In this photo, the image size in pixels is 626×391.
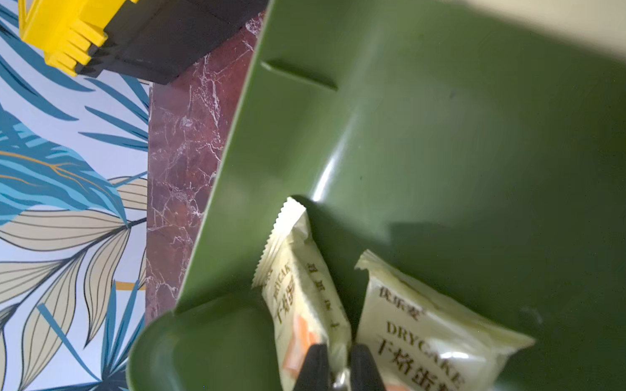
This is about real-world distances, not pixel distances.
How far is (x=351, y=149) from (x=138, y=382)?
0.11 m

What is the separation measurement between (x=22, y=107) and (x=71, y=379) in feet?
1.53

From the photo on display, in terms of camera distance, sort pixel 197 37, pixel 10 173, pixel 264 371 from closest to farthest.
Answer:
pixel 264 371, pixel 197 37, pixel 10 173

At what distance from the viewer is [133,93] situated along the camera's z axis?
63.5 cm

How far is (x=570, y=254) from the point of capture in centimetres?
7.2

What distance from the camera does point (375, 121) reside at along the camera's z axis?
0.345 feet

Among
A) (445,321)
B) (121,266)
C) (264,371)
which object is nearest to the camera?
(445,321)

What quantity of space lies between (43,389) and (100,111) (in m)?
0.48

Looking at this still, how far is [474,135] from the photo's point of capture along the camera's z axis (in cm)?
8.3

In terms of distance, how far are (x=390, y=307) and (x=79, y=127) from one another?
26.71 inches

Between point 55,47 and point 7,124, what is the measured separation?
0.21 meters

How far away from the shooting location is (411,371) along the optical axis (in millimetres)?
90

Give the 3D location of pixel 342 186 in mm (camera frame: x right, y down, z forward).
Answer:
(13, -4, 119)

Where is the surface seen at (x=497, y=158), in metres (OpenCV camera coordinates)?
(0.056, -0.010, 0.080)

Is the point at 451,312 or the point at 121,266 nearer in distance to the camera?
the point at 451,312

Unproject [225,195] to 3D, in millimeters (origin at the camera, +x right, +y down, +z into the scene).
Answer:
(-31, 0, 105)

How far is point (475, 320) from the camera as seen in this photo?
8.1cm

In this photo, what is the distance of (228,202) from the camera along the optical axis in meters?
0.11

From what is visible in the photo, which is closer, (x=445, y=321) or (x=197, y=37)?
(x=445, y=321)

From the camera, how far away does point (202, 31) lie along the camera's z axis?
40.0 cm

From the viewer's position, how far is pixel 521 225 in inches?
3.10

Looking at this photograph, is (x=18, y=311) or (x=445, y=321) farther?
(x=18, y=311)

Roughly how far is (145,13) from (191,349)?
359 millimetres
